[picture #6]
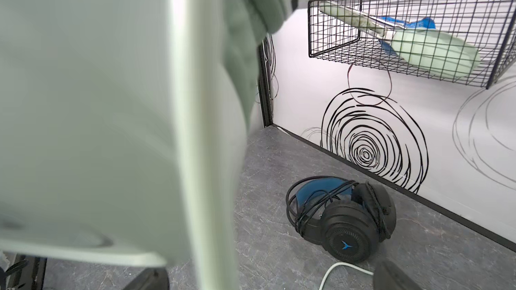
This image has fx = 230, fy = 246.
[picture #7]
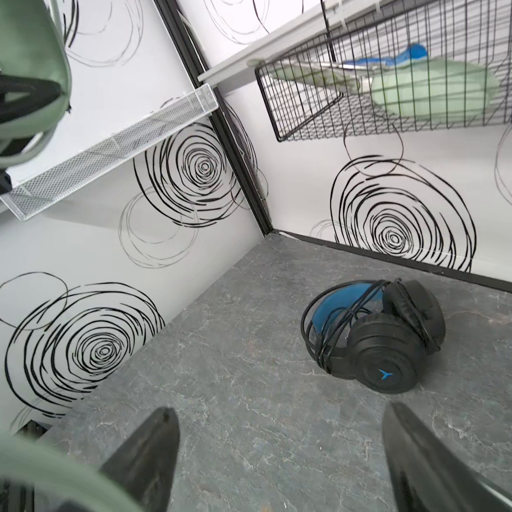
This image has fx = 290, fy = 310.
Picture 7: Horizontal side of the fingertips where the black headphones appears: right
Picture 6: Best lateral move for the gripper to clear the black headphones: left.
